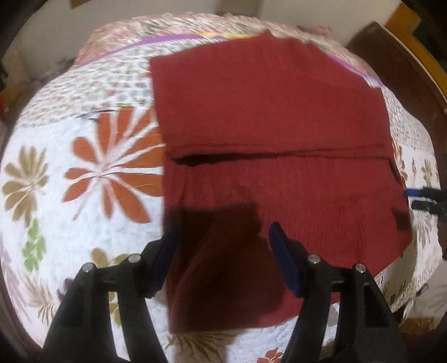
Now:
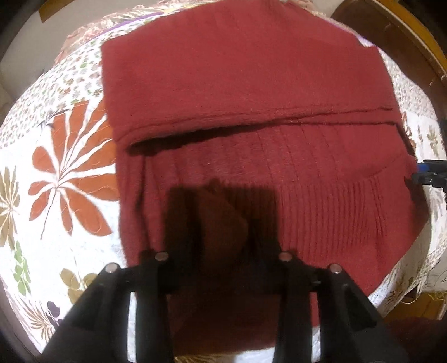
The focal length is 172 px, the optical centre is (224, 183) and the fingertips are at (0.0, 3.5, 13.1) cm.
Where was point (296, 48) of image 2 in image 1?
[310, 91]
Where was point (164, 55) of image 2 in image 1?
[207, 85]
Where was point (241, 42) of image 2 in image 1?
[268, 82]
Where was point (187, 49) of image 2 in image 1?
[226, 83]
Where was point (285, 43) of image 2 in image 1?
[302, 86]
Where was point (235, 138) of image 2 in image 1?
[257, 162]
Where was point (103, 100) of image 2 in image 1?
[149, 110]
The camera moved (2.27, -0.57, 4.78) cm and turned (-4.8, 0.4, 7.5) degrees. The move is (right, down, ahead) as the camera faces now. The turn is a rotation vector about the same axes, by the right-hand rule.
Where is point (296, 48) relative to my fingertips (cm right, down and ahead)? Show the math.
Same point in image 1: (310, 91)
Lens distortion: too large to triangulate
Estimated depth: about 16.0 cm
Right of the camera: about 9.5 cm
Down from the camera: about -17.9 cm
From the fingertips = (right, down, depth) - fingertips = (9.5, -17.9, 16.0) - (0.0, 3.5, 13.1) = (9.5, -21.4, 2.9) cm
Would closing now pinch that exact spot? no
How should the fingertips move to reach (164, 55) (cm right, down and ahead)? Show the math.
Same point in image 1: (207, 85)
Lens distortion: too large to triangulate
Estimated depth: about 13.7 cm
Right of the camera: about -6.3 cm
Down from the camera: about -13.6 cm
From the fingertips = (right, down, depth) - fingertips = (-6.3, -13.6, 13.7) - (0.0, 3.5, 13.1) = (-6.3, -17.1, 0.6) cm
Would closing now pinch that exact spot? no
